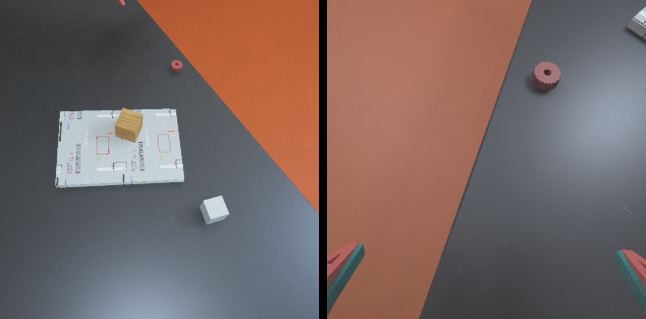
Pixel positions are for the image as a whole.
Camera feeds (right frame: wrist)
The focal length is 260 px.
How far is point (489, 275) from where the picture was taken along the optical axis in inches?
6.48

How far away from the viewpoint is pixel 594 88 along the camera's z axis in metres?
0.219

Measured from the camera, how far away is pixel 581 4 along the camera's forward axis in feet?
0.840

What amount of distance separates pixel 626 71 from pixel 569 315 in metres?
0.205

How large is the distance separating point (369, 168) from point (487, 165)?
0.778m

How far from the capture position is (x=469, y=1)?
45.61 inches

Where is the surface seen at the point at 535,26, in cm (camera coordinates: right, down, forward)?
(4.8, -12.8, 24.3)

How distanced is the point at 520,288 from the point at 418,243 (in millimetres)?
685

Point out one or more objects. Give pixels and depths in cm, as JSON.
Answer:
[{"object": "gear", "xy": [545, 72], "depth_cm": 21.7}]

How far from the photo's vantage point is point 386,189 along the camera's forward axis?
84.0cm

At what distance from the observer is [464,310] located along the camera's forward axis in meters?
0.158

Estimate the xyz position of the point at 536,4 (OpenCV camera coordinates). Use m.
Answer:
(0.051, -0.156, 0.253)

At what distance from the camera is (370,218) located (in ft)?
2.645

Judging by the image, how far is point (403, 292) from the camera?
73.8 centimetres
